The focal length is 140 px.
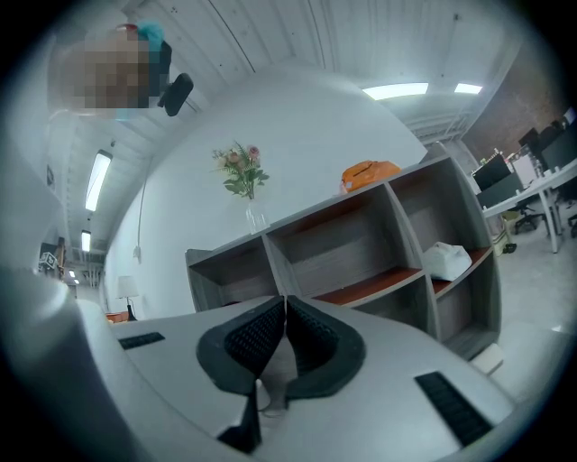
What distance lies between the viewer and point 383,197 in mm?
287

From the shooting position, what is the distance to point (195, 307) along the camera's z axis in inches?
14.02

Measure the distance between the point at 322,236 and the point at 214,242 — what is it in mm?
458

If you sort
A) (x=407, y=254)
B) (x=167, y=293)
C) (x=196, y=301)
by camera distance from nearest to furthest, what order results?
(x=407, y=254)
(x=196, y=301)
(x=167, y=293)

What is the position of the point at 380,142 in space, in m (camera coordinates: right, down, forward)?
(0.357, -0.339, 0.419)

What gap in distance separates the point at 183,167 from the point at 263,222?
90.2 cm

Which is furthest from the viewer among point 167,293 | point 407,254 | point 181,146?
point 181,146

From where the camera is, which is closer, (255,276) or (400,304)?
(400,304)

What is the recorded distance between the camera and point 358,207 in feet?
1.20

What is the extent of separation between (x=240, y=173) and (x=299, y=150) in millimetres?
282

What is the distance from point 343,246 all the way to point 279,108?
2.606 feet

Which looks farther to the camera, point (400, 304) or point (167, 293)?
point (167, 293)

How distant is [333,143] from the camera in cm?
47.6

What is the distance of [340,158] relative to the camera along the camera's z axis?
0.46 m

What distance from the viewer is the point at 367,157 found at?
1.394 ft

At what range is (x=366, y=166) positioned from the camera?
323mm

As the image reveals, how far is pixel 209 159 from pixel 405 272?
1.01 meters

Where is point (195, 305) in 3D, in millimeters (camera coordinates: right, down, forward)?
(-302, 248, 358)

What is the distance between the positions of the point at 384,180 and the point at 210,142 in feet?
3.29

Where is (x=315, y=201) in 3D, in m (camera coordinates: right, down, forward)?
(0.093, -0.093, 0.451)

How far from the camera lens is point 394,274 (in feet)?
0.90

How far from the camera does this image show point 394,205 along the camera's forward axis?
25.7cm

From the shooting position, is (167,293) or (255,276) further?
(167,293)
